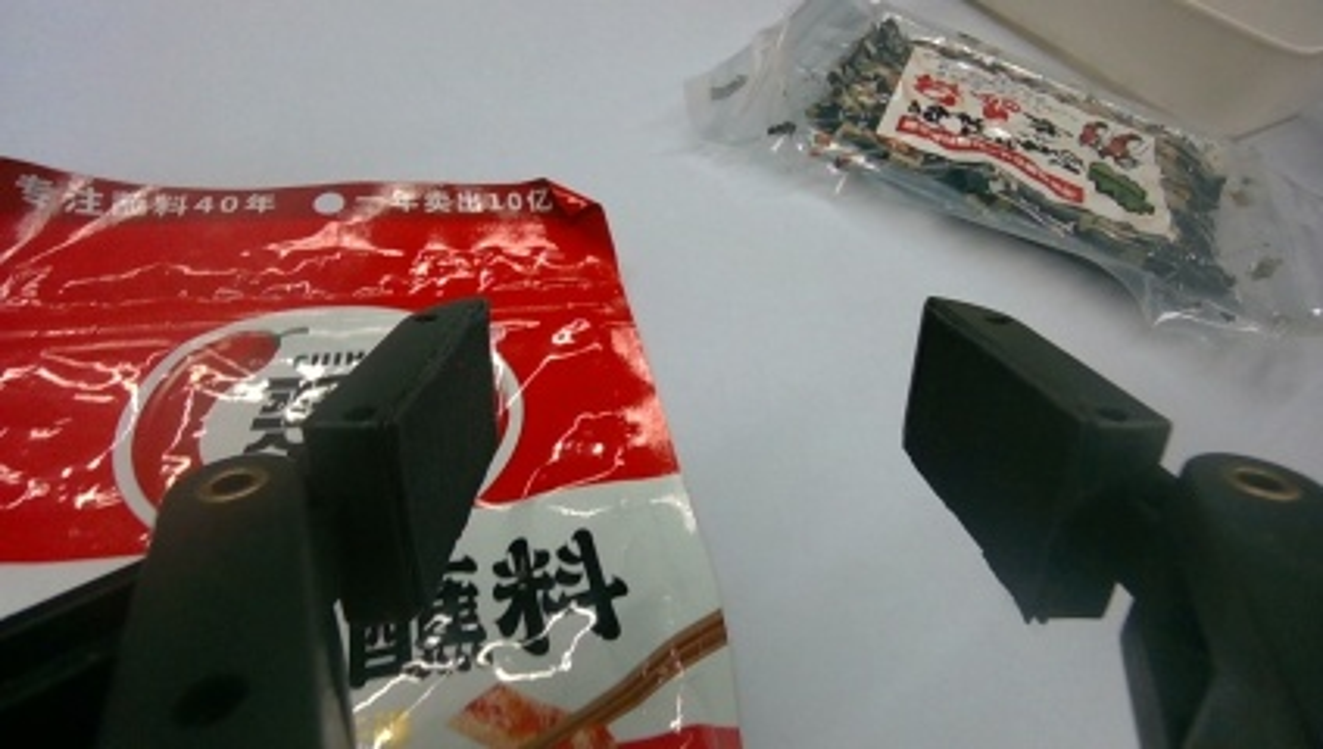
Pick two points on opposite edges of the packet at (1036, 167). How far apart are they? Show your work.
True span ≈ 24.2 cm
Edge pixels: (747, 48), (1295, 275)
Span in pixels = √((1295 − 747)² + (275 − 48)²) = 593 px
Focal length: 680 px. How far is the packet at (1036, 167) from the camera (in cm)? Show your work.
Distance = focal length × true span / span in pixels = 680 × 24.2 / 593 = 27.8 cm
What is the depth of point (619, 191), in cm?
23.9
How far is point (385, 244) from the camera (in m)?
0.186
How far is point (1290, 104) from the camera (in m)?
0.341
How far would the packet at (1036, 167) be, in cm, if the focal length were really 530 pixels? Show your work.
Distance = focal length × true span / span in pixels = 530 × 24.2 / 593 = 21.6 cm
